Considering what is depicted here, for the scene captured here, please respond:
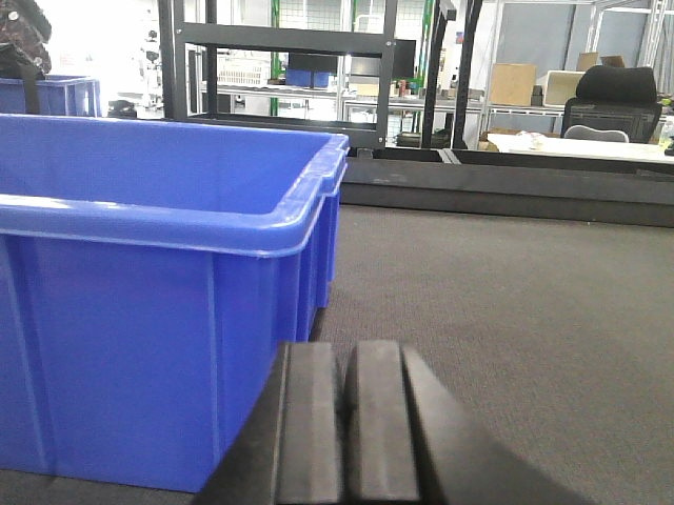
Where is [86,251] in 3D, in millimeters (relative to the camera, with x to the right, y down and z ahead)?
(-116, 7, 243)

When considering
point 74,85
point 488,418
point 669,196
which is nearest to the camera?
point 488,418

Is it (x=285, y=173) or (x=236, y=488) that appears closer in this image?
(x=236, y=488)

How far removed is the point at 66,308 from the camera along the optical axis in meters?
0.257

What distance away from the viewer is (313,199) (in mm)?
285

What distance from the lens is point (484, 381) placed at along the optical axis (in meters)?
0.424

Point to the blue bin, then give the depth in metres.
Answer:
(157, 316), 0.255 metres

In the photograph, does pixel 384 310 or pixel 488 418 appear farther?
pixel 384 310

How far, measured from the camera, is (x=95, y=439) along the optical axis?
292 mm

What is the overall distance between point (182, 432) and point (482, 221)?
0.703 metres

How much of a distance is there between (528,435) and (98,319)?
289mm

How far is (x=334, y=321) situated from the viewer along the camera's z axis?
51.1cm

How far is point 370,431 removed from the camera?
0.084 metres

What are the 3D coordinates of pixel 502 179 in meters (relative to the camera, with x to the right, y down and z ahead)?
(0.293, -0.100, 0.918)

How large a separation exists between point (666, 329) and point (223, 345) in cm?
47.6

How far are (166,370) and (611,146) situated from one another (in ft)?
8.746

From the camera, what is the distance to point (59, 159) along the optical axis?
0.562 m

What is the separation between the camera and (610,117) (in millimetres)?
3007

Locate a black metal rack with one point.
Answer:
(285, 63)

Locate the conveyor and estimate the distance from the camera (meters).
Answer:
(504, 304), 0.569 meters
